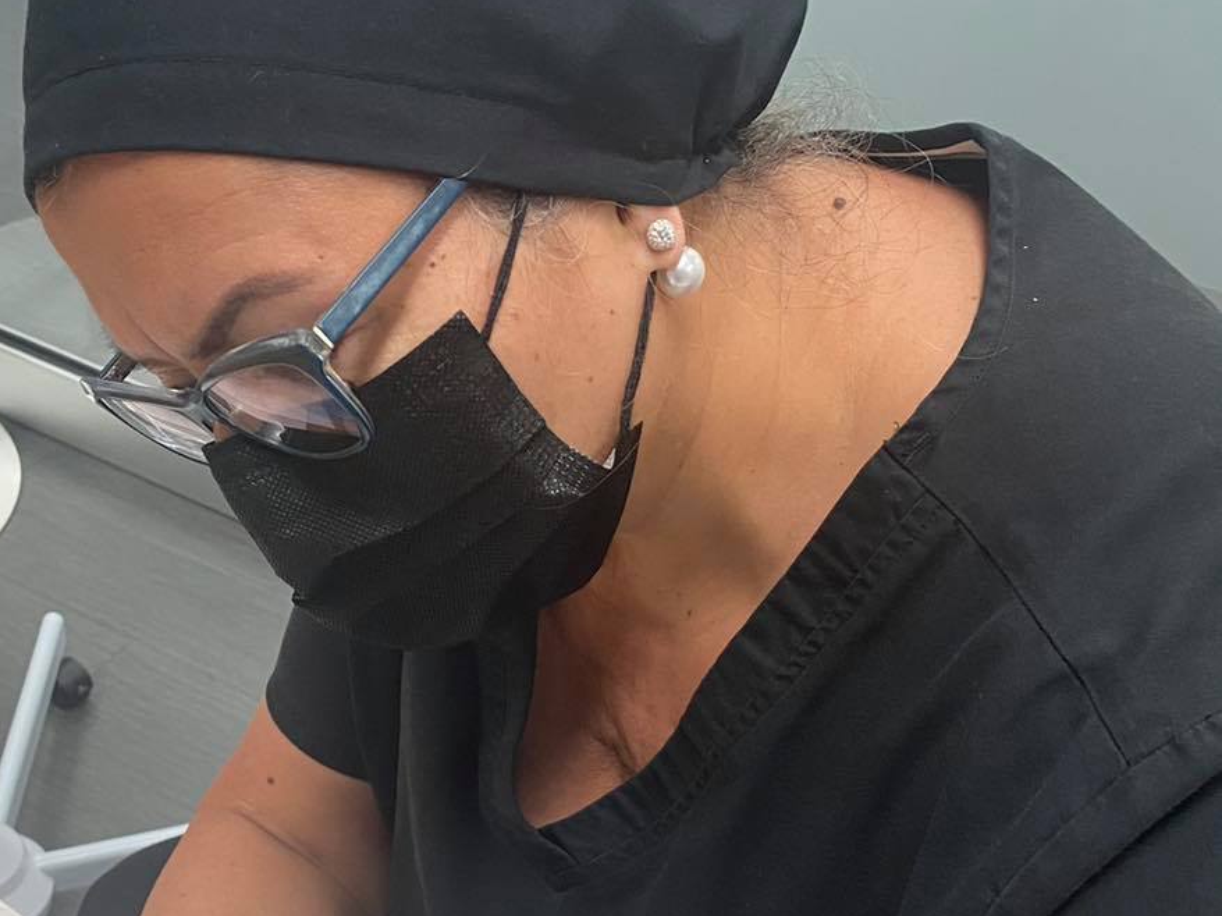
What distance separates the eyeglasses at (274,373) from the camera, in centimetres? Somewhere near 66.4 cm.
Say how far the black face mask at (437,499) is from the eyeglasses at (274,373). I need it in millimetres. About 76 mm.
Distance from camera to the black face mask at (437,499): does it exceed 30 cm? Yep
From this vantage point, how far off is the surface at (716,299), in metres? That's 0.685 m.
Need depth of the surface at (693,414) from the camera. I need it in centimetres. Roughly 70.1 cm.
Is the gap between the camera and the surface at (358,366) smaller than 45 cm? Nope
